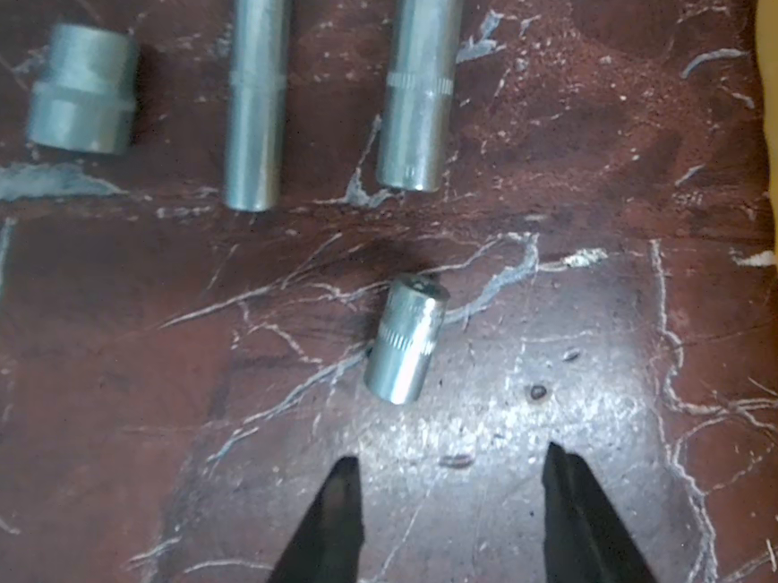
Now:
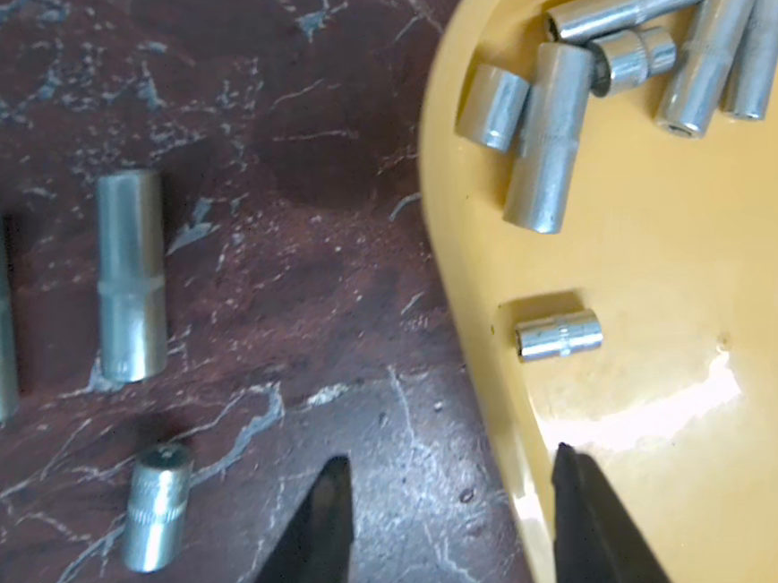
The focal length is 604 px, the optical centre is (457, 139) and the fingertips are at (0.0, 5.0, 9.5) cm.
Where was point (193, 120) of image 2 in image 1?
out of view
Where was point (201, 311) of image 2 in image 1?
[472, 137]
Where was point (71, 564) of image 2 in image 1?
[298, 386]
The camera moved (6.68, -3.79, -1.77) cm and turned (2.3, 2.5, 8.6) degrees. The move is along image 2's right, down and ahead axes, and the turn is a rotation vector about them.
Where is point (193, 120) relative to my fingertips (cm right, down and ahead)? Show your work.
Same point in image 1: out of view, so can't triangulate
Depth by eye ≈ 16.1 cm
Right of the camera = (x − centre x) × depth ÷ focal length = (193 − 457) × 16.1 ÷ 604 = -7.0 cm
Down from the camera = (y − centre y) × depth ÷ focal length = (120 − 139) × 16.1 ÷ 604 = -0.5 cm
Offset = (right, down, depth) − fingertips = (-7.0, -0.5, 16.1) − (0.0, 5.0, 9.5) = (-7.0, -5.5, 6.6) cm
Between the fingers? no
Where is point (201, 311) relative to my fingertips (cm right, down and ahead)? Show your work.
Same point in image 1: (472, 137)
Lens distortion: small
Without the rotation = (472, 137) rotated by (-2.3, -2.5, -8.6) degrees = (447, 161)
Disparity in x = 447 − 201 = 246 px
Pixels from centre = 447 − 457 = -10 px
Depth = (focal length × move right − pixels from centre × move ahead) ÷ disparity = (604 × 6.68 − (-10) × (-1.77)) ÷ 246 = (4034.72 − 17.7) ÷ 246 = 4017.02 ÷ 246 = 16.3 cm
Right of the camera ≈ -6.9 cm
Down from the camera ≈ 4.3 cm
Offset = (right, down, depth) − fingertips = (-6.9, 4.3, 16.3) − (0.0, 5.0, 9.5) = (-6.9, -0.7, 6.8) cm
Between the fingers? no
